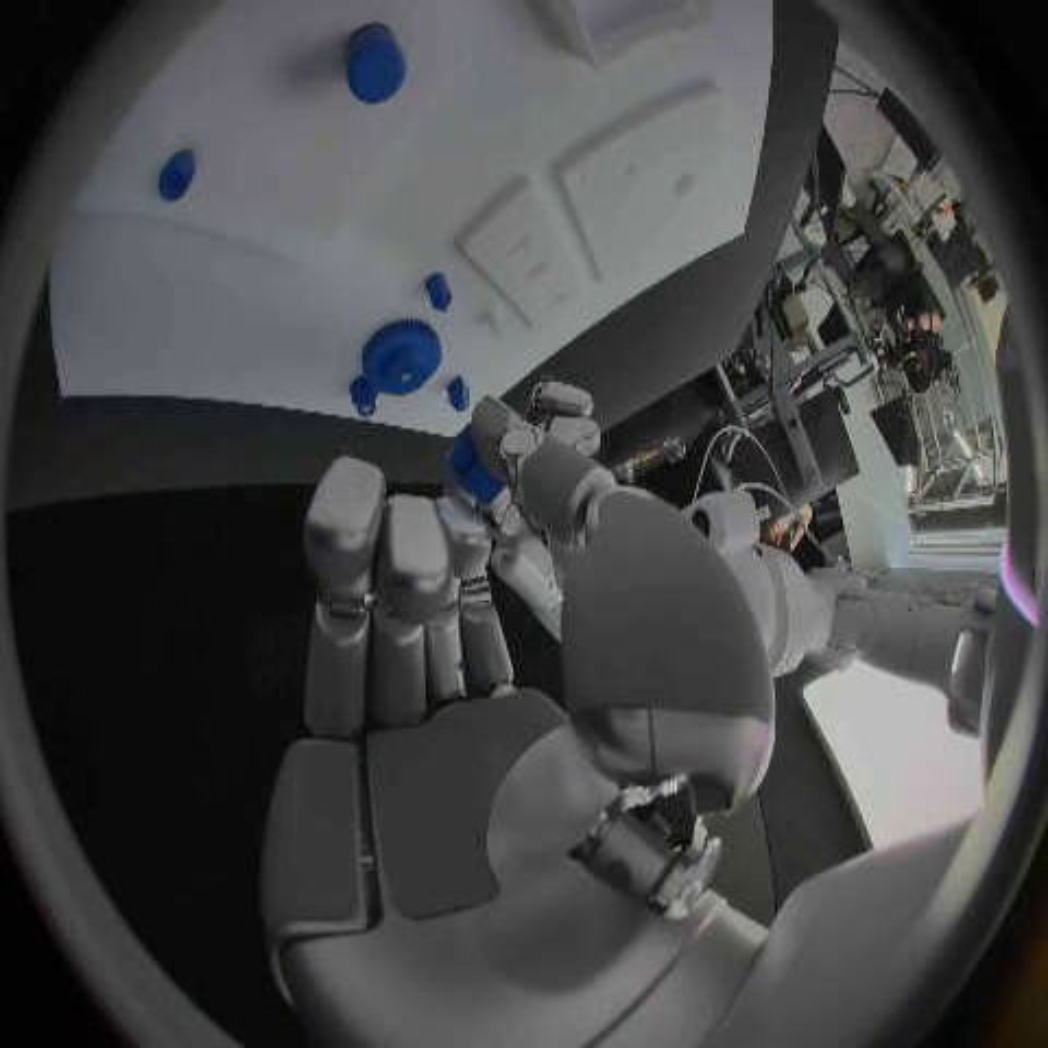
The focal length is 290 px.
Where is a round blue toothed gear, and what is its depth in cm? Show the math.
Position in the image: (402, 354)
Endpoints: (371, 386), (430, 328)
Size in the image = sqrt((430 - 371)^2 + (386 - 328)^2) = 83 px
True size ≈ 5.6 cm
Depth = focal length * true size / size in the image = 290 * 5.6 / 83 = 19.6 cm
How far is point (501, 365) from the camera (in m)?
0.28
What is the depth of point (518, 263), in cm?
16.6
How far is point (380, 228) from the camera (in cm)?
11.4
